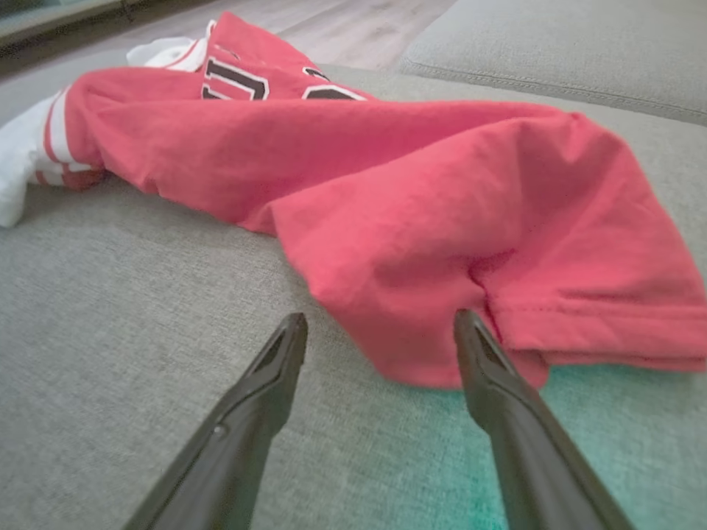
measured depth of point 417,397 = 113 mm
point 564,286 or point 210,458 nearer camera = Point 210,458
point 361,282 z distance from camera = 102 mm
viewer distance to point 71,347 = 140 mm
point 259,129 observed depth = 153 mm
